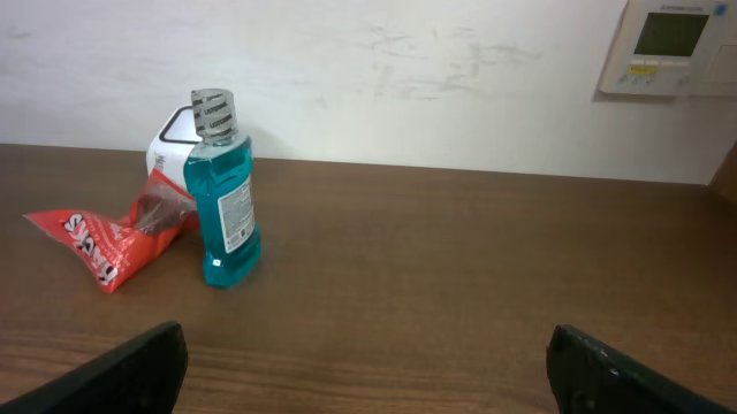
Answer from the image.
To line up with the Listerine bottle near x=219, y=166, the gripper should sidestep left.
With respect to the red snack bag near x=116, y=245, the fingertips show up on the right side of the frame.
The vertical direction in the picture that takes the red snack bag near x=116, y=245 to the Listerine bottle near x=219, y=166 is up.
